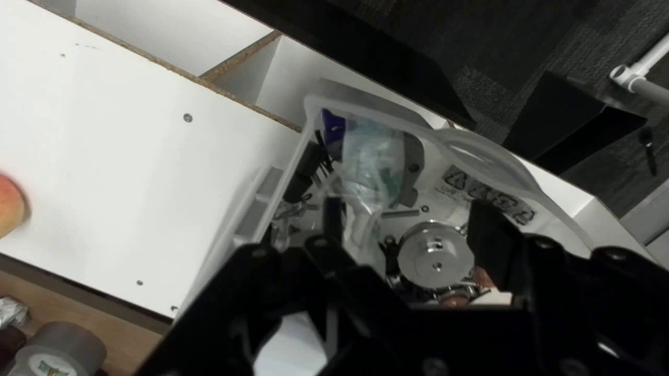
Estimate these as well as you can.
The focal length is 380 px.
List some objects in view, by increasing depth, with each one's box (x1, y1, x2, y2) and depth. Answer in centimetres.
clear plastic bag: [340, 116, 405, 213], 17.5 cm
black plastic part: [283, 142, 327, 203], 19.9 cm
round silver metal part: [397, 222, 474, 289], 22.1 cm
black plastic part: [379, 239, 400, 276], 22.9 cm
gray tape roll: [7, 322, 106, 376], 58.7 cm
black plastic part: [224, 0, 475, 130], 71.0 cm
black plastic part: [502, 72, 647, 174], 89.5 cm

